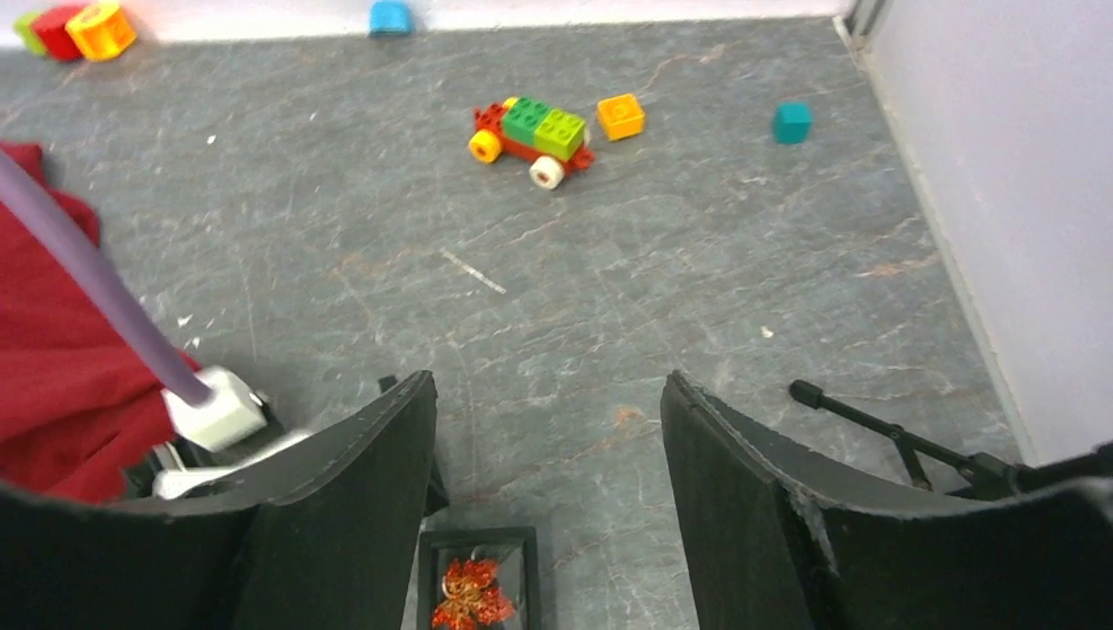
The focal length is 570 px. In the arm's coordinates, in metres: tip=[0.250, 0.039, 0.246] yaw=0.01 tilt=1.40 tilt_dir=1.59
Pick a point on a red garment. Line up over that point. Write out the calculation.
Red garment: at (83, 412)
Going straight down, the gripper lands at: (569, 530)
Gap right in the picture ≈ -0.291 m
Gap up in the picture ≈ 0.057 m
Picture right, in the arm's axes = (cos(yaw), sin(yaw)) = (cos(0.01), sin(0.01)) = (1.000, 0.010)
Picture up, in the arm's axes = (-sin(yaw), cos(yaw)) = (-0.010, 1.000)
Move = gap right × picture right + gap up × picture up = -0.291 × (1.000, 0.010) + 0.057 × (-0.010, 1.000) = (-0.292, 0.054) m
Target = tip + move = (0.250, 0.039) + (-0.292, 0.054) = (-0.042, 0.093) m
Length of the move = √((-0.292)² + 0.054²) = 0.297 m
Lined up before the move (within 0.02 m)? 0.297 ≥ 0.02, so no
